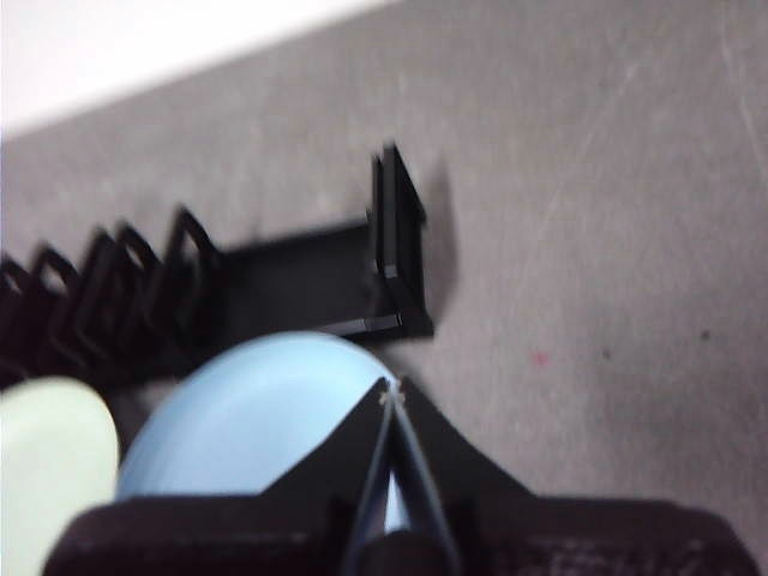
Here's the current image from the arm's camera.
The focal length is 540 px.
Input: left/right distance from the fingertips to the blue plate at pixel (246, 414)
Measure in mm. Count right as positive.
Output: -96
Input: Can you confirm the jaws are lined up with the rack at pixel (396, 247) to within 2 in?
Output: yes
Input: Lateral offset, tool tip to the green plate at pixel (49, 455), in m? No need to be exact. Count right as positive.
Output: -0.26
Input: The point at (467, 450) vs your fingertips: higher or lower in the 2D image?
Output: lower
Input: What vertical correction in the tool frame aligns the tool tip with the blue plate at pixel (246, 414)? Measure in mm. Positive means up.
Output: -134
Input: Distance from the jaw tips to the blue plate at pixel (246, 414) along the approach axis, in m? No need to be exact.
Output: 0.19
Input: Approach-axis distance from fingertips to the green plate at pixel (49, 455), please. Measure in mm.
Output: 223
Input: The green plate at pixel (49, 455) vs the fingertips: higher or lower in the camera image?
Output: lower
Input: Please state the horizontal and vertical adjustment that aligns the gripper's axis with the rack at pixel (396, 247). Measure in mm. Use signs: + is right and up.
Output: 2, -22
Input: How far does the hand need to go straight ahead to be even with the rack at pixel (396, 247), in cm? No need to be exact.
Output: 19
